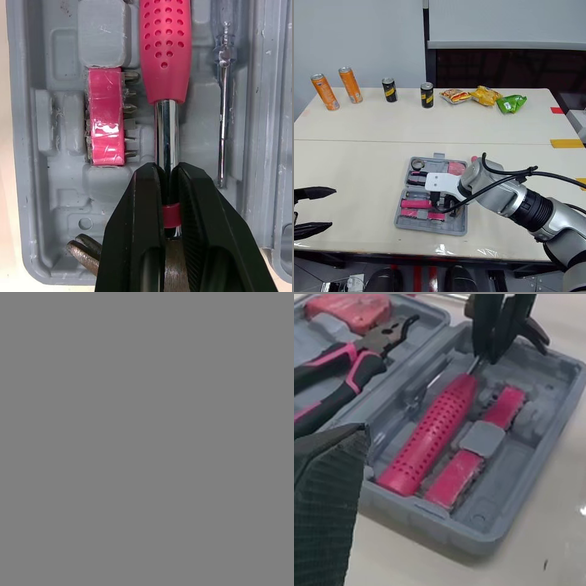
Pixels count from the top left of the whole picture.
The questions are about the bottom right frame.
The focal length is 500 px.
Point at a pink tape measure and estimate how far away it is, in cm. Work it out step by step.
Location: (350, 303)
Opposite edges: (318, 295), (389, 318)
Size in pixels = sqrt((389 - 318)^2 + (318 - 295)^2) = 75 px
Real size ≈ 6.1 cm
Distance = focal length * real size / size in pixels = 500 * 6.1 / 75 = 40.7 cm
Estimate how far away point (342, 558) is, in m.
0.086
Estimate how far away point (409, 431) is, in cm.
31.3
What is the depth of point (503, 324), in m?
0.358
